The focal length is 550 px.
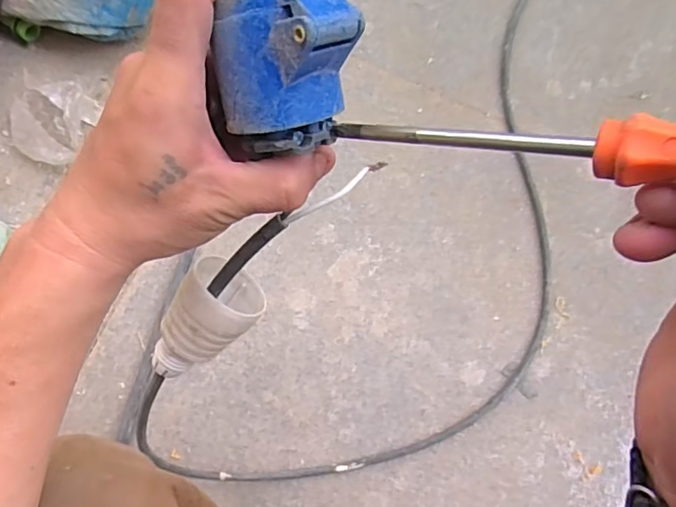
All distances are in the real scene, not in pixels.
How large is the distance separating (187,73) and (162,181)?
0.137 feet

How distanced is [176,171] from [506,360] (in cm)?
51.2

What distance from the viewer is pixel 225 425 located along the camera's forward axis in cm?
60.7

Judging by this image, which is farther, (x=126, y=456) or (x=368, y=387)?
(x=368, y=387)

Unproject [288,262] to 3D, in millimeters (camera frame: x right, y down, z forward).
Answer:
(-58, 10, 641)

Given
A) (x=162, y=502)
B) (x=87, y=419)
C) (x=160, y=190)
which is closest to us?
(x=160, y=190)

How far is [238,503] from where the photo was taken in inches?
22.99

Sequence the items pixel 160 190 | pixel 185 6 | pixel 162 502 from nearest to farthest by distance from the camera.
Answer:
pixel 185 6, pixel 160 190, pixel 162 502

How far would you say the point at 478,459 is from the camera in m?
0.612

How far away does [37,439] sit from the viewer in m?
0.224

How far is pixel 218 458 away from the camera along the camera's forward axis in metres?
0.601

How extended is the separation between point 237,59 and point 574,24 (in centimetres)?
64.3

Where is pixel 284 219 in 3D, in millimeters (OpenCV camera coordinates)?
(-27, -17, 272)

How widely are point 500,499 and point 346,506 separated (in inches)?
6.69

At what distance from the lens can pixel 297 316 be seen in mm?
633

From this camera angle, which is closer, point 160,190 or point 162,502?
point 160,190

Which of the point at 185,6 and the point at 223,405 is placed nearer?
the point at 185,6

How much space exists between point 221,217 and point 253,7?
0.083 meters

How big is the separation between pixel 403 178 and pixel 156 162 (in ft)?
1.581

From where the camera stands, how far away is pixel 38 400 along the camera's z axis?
8.70 inches

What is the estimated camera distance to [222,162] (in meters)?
0.222

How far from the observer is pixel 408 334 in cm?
63.3

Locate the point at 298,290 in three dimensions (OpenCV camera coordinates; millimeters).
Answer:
(-47, 44, 637)
